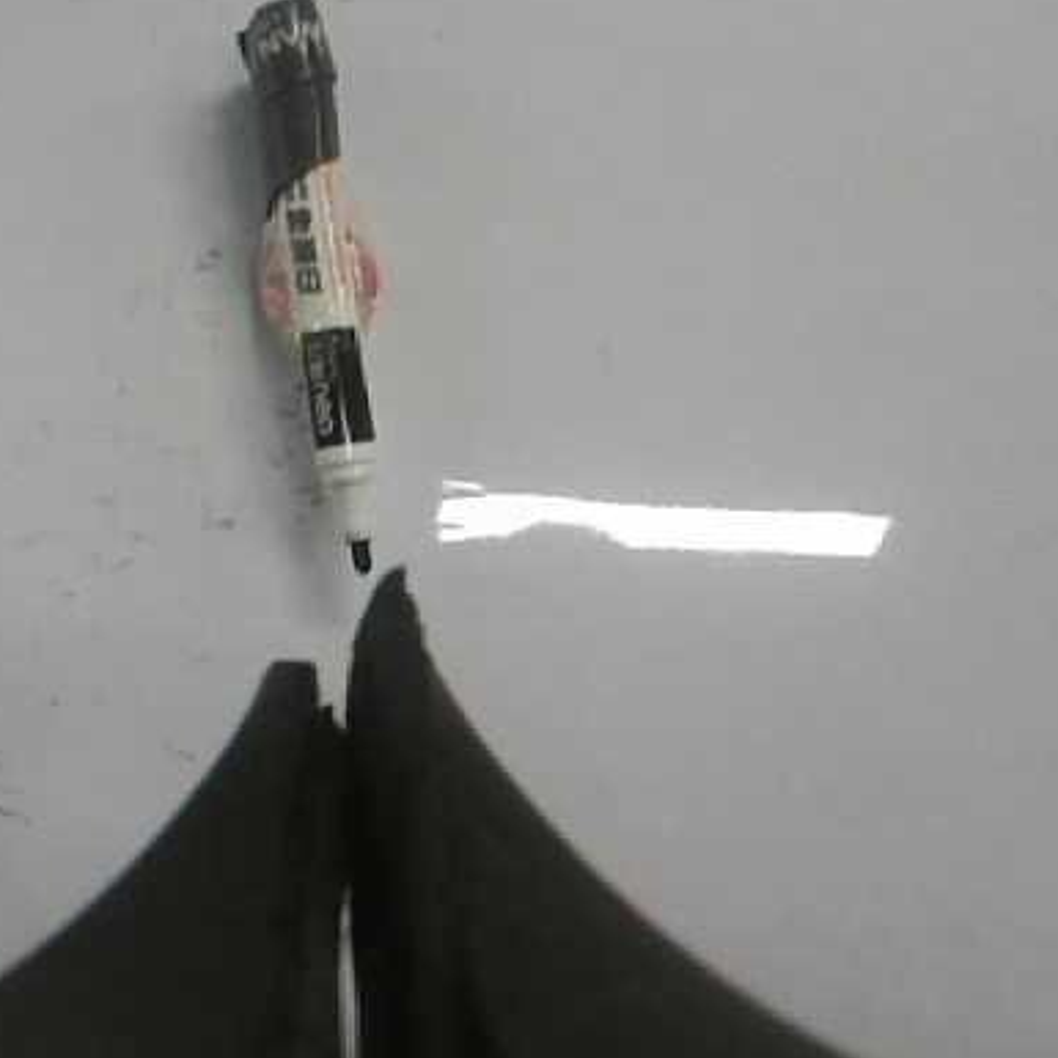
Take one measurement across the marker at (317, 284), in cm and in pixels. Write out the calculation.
Physical size: about 2.8 cm
Edge pixels: (258, 290), (376, 280)
Apparent size = sqrt((376 - 258)^2 + (290 - 280)^2) = 118 px
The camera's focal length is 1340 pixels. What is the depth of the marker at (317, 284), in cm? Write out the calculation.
Depth = focal length * physical size / apparent size = 1340 * 2.8 / 118 = 31.8 cm
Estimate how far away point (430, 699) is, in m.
0.108
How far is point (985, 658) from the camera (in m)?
0.327
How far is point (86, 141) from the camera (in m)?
0.340
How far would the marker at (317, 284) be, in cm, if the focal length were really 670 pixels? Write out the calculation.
Depth = focal length * physical size / apparent size = 670 * 2.8 / 118 = 15.9 cm
